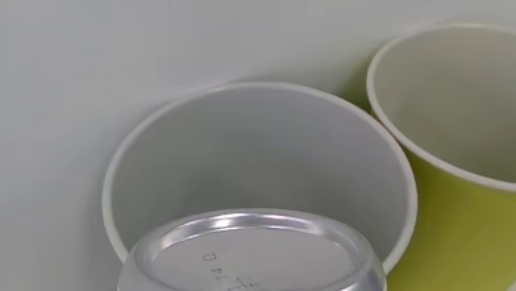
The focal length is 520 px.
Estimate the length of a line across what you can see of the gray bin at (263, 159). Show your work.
Real size ≈ 20.9 cm
Edge pixels: (108, 168), (413, 180)
Apparent size = √((413 - 108)² + (180 - 168)²) = 305 px
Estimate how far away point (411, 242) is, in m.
0.44
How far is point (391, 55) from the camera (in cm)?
43.8
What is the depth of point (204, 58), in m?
0.39
